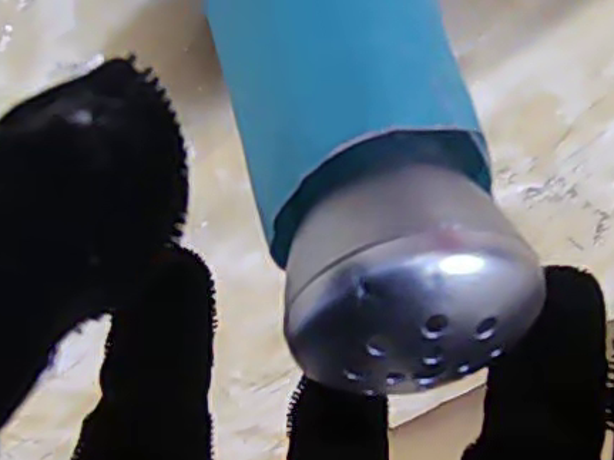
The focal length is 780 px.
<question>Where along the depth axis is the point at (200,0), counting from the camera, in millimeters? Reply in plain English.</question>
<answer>The z-distance from the camera to the point at (200,0) is 165 mm.</answer>
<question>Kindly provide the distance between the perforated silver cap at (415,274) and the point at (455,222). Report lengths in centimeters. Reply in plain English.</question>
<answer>A straight line from the perforated silver cap at (415,274) to the point at (455,222) would be 0.9 cm long.</answer>
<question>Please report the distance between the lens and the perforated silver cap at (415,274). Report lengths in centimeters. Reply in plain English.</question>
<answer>The perforated silver cap at (415,274) is at a depth of 10.4 cm.</answer>
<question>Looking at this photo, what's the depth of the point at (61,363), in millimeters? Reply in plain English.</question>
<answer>In this image, the depth of the point at (61,363) is roughly 274 mm.</answer>
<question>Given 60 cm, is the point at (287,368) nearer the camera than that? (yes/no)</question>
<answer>Yes</answer>
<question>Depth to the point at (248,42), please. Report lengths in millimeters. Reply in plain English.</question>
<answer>The point at (248,42) has a depth from the camera of 135 mm.</answer>
